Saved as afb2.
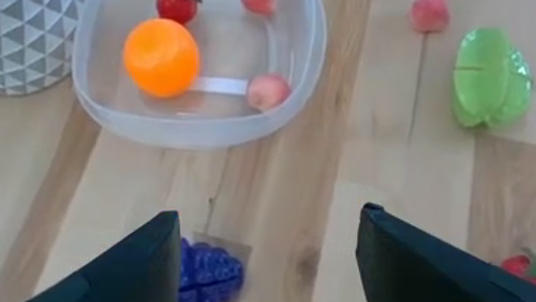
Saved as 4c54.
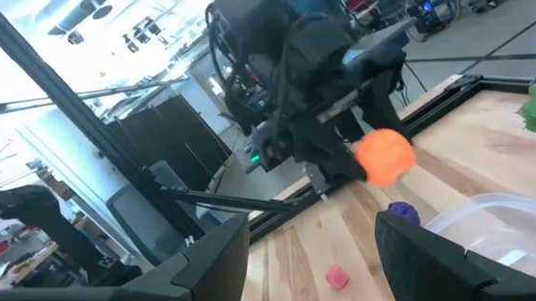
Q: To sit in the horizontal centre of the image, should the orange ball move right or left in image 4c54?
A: left
